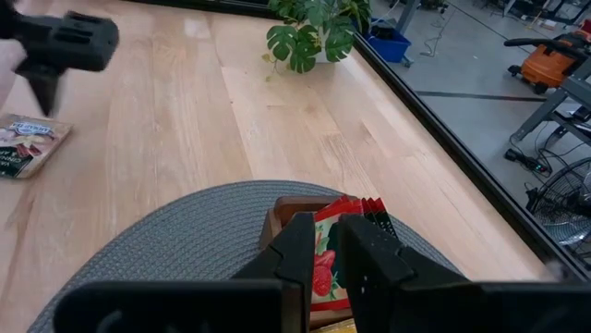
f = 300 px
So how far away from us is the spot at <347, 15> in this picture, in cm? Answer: 49.4
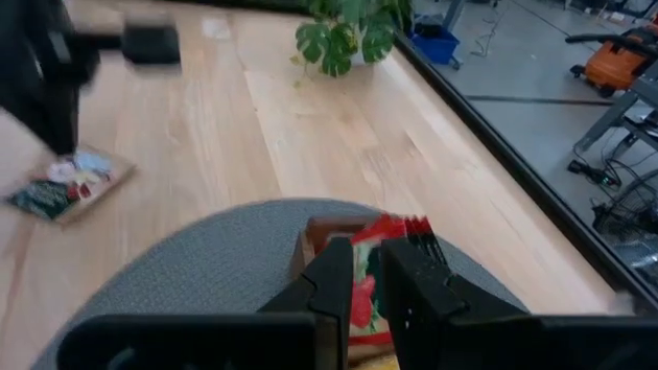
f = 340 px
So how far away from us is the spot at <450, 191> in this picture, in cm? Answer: 37.9
